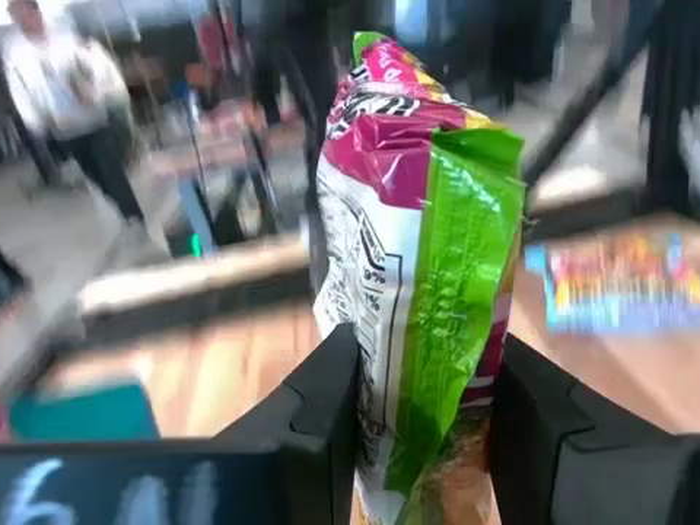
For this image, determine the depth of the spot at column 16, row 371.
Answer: About 51.8 cm
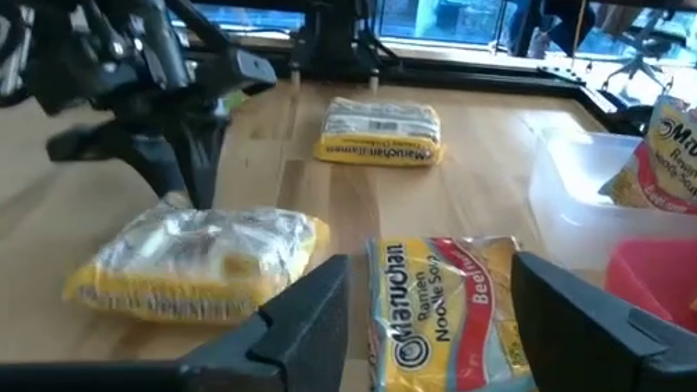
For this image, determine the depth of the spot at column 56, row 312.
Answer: About 29.0 cm
